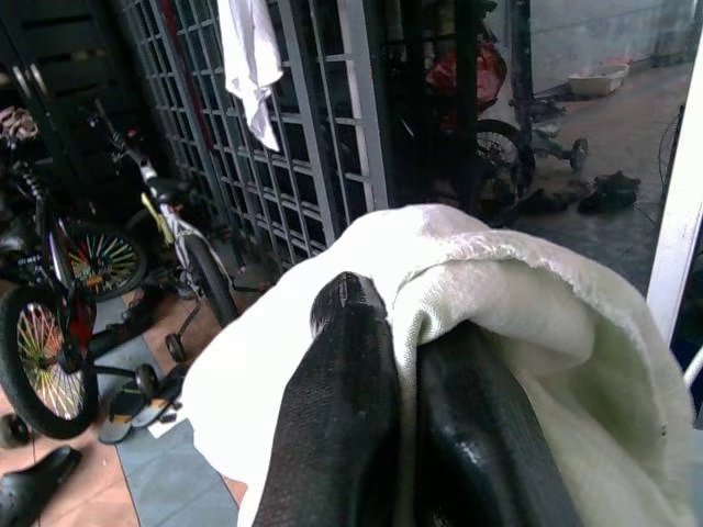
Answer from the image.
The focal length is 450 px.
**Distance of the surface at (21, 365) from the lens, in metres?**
1.04

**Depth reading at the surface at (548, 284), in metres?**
0.07

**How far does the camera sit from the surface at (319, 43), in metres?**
0.96

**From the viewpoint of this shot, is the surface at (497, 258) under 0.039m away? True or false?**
false

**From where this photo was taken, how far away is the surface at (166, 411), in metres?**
1.29

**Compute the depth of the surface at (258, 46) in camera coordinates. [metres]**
1.05

